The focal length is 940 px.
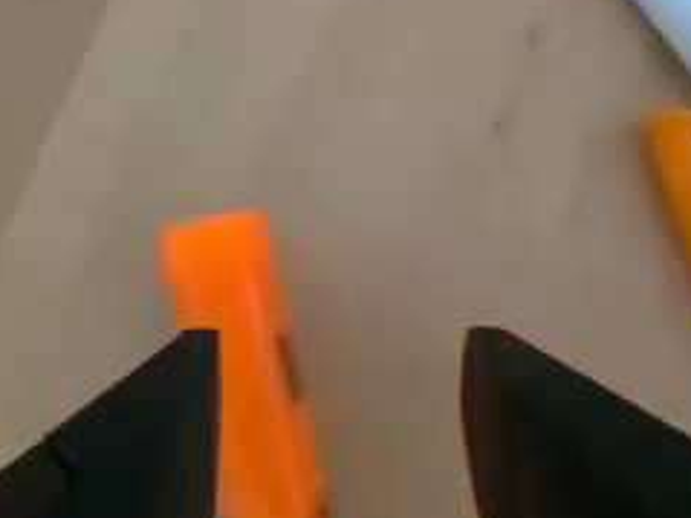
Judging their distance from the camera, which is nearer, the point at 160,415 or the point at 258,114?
the point at 160,415

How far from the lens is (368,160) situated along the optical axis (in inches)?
6.72

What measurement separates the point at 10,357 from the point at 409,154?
0.081m

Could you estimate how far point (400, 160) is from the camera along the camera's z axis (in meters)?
0.171

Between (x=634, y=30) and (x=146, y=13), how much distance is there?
89 millimetres

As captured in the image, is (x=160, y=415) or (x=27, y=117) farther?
(x=27, y=117)

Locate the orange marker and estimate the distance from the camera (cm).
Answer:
[270,470], 15.2 cm

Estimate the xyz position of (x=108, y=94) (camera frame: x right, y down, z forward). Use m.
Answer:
(-0.044, -0.030, 0.167)

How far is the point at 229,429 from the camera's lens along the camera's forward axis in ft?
0.500

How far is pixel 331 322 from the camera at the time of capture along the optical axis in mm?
170

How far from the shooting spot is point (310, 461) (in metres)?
0.157

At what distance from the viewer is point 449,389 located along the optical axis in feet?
0.561

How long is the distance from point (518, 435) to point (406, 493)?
8.8 cm

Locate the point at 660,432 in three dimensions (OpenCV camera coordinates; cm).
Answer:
(2.6, 1.4, 8.2)

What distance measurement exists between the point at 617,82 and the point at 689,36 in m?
0.014

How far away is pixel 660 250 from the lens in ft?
0.573

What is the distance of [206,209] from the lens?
0.168 metres

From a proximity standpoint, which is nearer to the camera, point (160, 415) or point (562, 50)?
point (160, 415)
